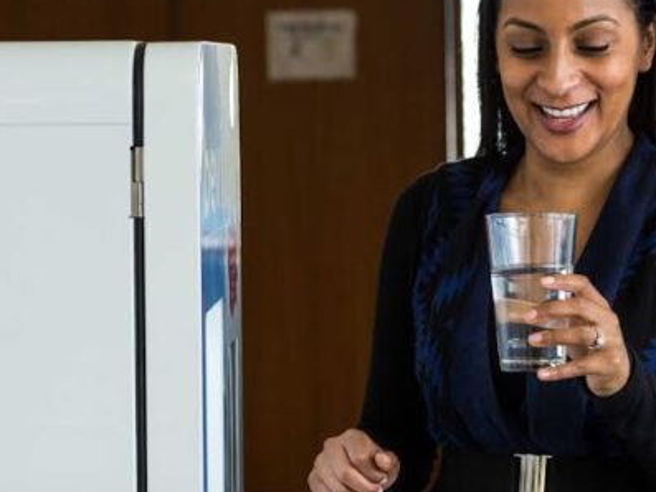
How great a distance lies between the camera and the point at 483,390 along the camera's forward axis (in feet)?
5.95

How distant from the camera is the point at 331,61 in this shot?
7316 mm

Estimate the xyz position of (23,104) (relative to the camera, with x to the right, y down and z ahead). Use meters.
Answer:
(-0.24, -0.11, 1.66)

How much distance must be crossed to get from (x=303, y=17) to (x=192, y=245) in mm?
5695

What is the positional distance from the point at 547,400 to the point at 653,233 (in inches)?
7.5

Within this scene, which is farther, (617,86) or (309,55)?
(309,55)

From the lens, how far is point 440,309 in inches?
75.0

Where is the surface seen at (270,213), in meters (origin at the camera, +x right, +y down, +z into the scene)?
(-0.20, -0.11, 7.39)

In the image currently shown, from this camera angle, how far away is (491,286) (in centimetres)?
179

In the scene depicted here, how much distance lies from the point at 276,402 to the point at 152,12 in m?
1.45

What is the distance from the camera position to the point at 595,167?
191 centimetres

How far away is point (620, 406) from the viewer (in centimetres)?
166

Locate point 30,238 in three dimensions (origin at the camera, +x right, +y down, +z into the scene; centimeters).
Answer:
(-24, -1, 166)

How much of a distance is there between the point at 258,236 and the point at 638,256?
5561 mm

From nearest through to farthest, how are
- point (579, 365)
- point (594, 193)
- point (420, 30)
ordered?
point (579, 365), point (594, 193), point (420, 30)

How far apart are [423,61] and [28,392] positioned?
18.7 feet

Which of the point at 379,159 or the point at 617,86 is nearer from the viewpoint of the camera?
the point at 617,86

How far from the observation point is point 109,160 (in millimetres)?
1653

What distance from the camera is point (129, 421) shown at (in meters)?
1.66

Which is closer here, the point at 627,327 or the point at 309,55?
the point at 627,327

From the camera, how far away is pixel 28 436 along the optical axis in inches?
65.9

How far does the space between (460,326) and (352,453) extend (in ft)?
0.49

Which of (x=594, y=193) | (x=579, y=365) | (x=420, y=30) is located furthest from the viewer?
(x=420, y=30)
